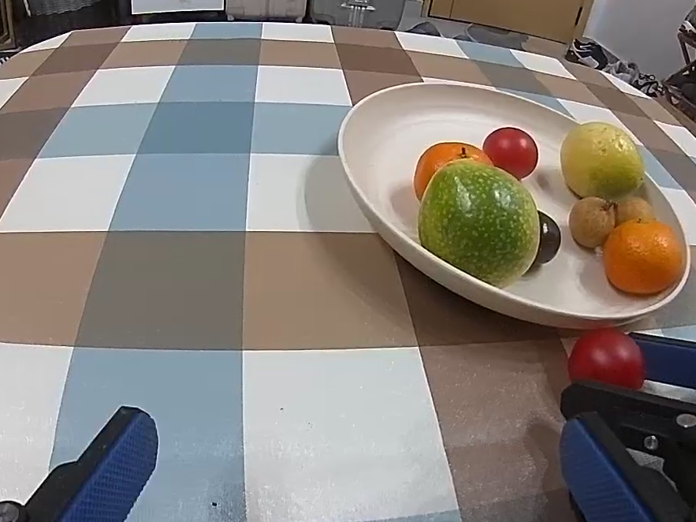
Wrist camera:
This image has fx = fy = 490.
The green fruit at [478, 220] is roughly 4.9 centimetres across.
The tomato at [509, 146] lies at roughly 25.7 centimetres from the camera.
In the depth comparison of the plate and the green fruit at [478, 220], the closer one is the green fruit.
